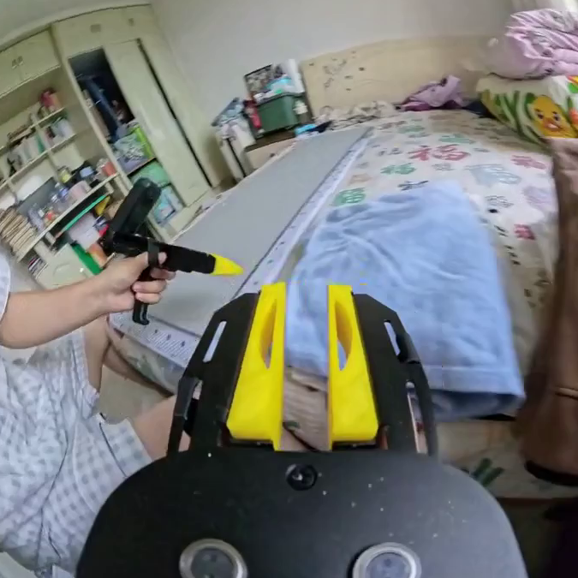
- the surface at (152, 112) ↔ the surface at (271, 103) distance: 1.65 m
- depth order the surface at (271, 103) vs the surface at (297, 232) - farther: the surface at (271, 103)
- closest between the surface at (164, 184) and the surface at (427, 104): the surface at (427, 104)
- the surface at (152, 112) compared to the surface at (467, 408), nearer: the surface at (467, 408)
- the surface at (312, 102) z distance from camera: 2.30 m
